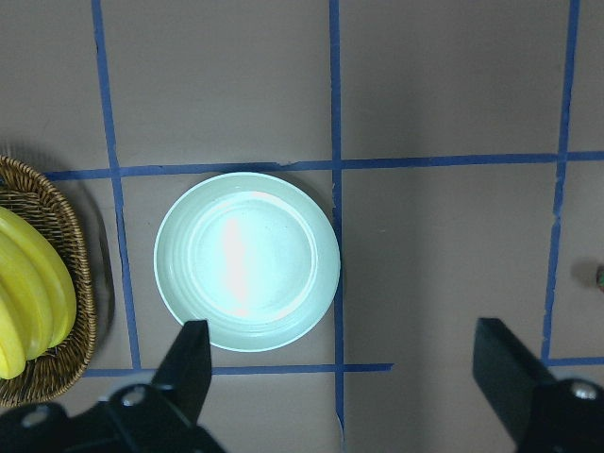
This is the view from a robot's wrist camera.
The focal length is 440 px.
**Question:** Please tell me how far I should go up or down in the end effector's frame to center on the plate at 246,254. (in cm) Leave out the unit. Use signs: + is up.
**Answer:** -6.1

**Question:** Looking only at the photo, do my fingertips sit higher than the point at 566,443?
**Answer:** yes

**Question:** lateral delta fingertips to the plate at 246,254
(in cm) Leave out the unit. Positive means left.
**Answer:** 8.8

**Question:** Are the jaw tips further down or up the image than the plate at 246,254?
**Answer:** down

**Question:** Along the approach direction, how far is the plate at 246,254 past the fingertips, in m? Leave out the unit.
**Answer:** 0.319

